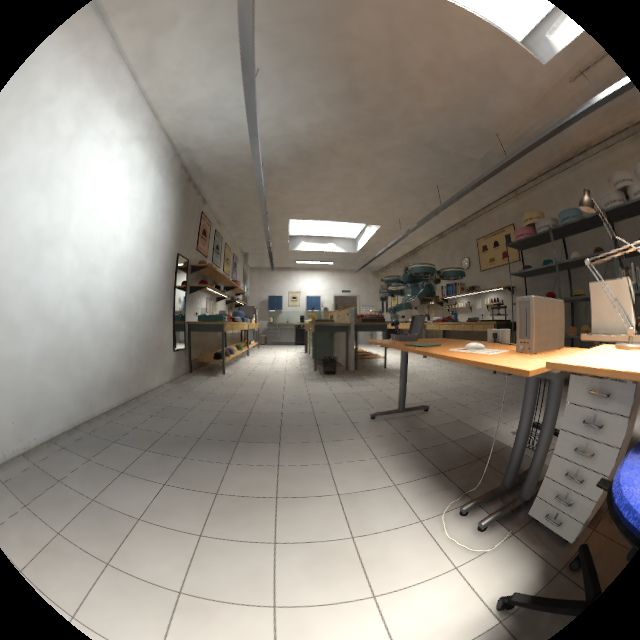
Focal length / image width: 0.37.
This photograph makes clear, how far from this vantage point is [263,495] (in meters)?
0.908

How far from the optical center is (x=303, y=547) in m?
0.590

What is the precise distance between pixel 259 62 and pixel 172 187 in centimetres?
211.3

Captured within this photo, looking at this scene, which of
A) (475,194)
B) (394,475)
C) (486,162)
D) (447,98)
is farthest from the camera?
(475,194)

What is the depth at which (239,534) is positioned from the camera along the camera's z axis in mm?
623

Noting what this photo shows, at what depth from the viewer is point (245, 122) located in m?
2.109

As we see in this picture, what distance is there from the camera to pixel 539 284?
2.708 meters

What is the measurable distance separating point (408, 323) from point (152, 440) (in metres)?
6.304

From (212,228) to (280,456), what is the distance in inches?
191.11

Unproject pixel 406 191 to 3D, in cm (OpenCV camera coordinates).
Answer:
(162.0, -240.6, 378.3)

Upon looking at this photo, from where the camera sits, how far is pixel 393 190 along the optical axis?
12.479ft

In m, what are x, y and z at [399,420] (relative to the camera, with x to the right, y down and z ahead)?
(0.691, 0.873, 1.852)

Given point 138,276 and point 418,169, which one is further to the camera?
point 418,169

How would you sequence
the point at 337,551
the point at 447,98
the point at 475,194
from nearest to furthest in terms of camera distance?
the point at 337,551 < the point at 447,98 < the point at 475,194

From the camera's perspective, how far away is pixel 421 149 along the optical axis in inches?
100.28

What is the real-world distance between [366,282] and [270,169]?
778.2cm

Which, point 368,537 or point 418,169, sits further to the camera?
point 418,169

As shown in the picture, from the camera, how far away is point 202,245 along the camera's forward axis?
408.2cm

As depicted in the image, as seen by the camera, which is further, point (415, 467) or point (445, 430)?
point (445, 430)

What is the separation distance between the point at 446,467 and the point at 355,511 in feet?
2.061

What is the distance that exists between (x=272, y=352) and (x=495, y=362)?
668.0 cm

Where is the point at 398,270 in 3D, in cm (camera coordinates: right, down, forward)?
(294.3, -185.6, 841.7)

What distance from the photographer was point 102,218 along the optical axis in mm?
1355
